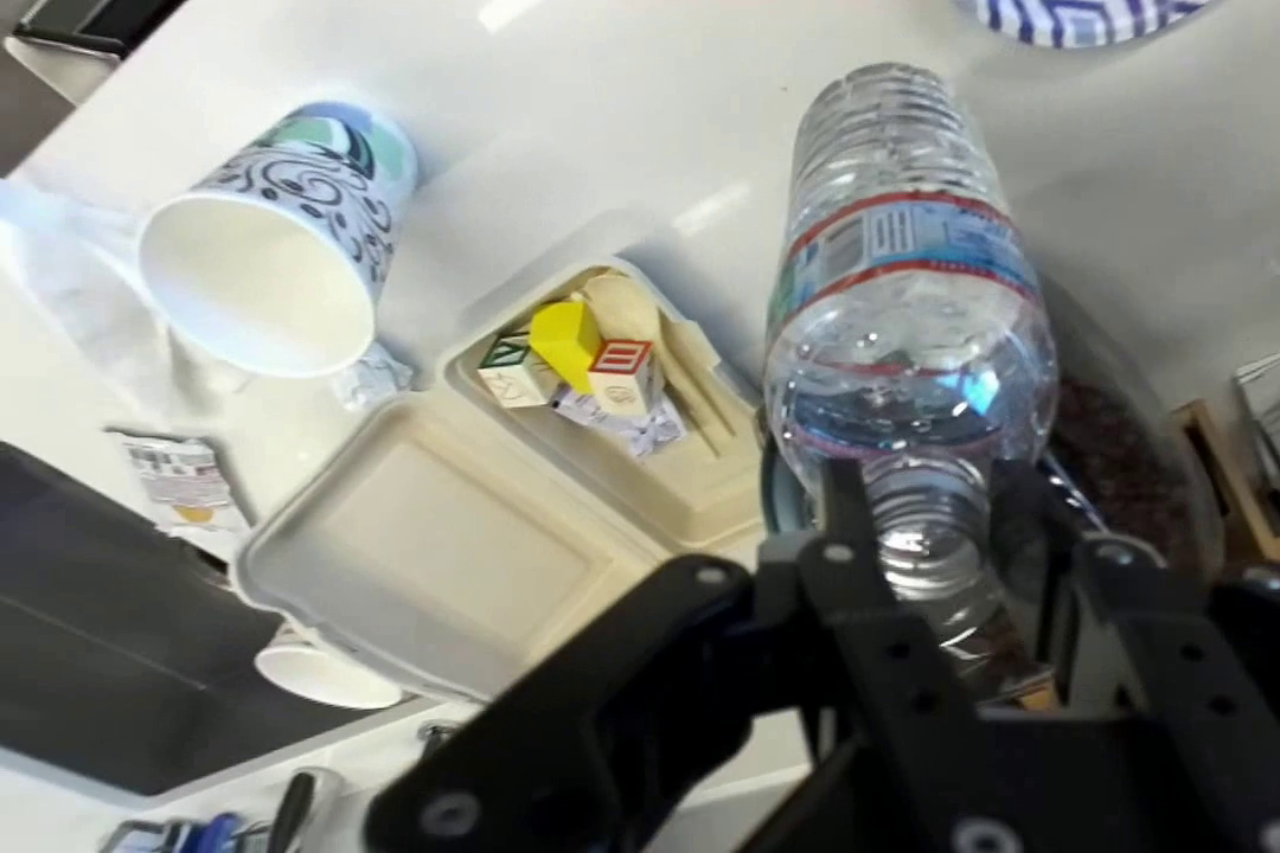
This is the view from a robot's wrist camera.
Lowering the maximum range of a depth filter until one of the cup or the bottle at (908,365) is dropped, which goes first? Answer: the cup
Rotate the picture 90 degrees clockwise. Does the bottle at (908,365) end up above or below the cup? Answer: below
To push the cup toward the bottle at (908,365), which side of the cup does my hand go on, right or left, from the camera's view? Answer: left
